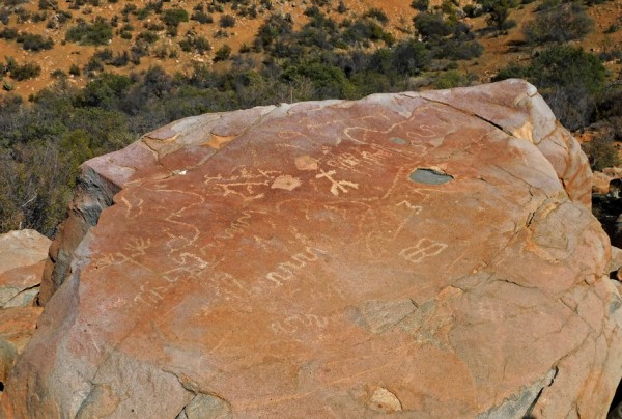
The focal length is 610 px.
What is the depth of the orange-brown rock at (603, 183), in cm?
853.9
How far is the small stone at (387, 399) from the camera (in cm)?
284.0
